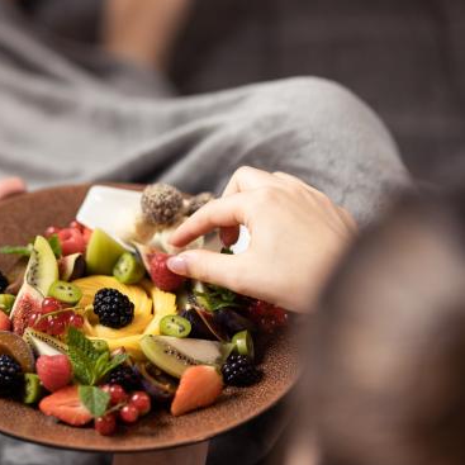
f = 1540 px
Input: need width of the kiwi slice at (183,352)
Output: 1 inch
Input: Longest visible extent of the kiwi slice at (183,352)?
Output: 2 inches
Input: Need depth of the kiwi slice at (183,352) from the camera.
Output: 41 inches
